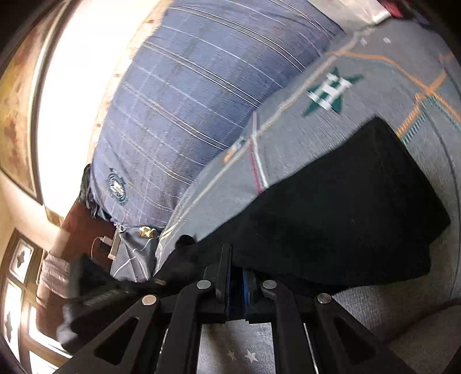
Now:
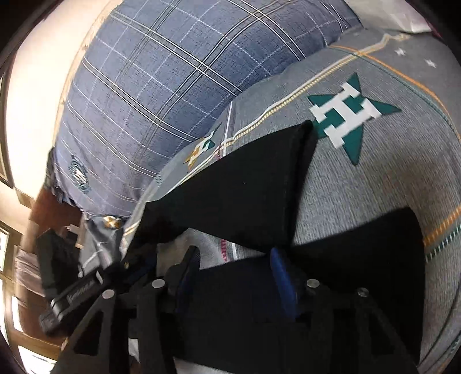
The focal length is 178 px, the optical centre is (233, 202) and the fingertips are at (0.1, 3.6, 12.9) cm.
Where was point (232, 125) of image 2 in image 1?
[258, 125]
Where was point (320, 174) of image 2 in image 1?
[319, 126]
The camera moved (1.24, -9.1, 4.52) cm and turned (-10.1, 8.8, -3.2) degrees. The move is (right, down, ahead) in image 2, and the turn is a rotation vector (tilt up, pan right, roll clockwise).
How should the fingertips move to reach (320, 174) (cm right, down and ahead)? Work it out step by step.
Same point in image 1: (319, 126)
Lens distortion: too large to triangulate
Estimated depth ≈ 12.2 cm
Right of the camera ≈ 6.6 cm
Down from the camera ≈ -2.1 cm
From the fingertips = (right, down, depth) - fingertips = (6.6, -2.1, 12.2) - (0.1, 3.6, 12.9) = (6.5, -5.7, -0.7) cm
Between the fingers? no
